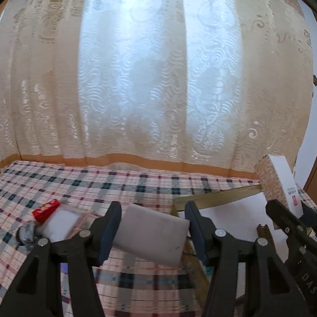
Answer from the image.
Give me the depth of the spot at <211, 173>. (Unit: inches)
It's 16.8 in away.
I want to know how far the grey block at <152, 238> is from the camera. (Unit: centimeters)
Roughly 8.6 cm from the viewpoint.
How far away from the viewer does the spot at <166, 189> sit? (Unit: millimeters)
357 mm or so.
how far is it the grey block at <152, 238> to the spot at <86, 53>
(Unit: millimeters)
It's about 379 mm.
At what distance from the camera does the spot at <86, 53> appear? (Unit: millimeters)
Roughly 253 mm from the viewpoint.
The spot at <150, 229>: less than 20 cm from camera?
yes
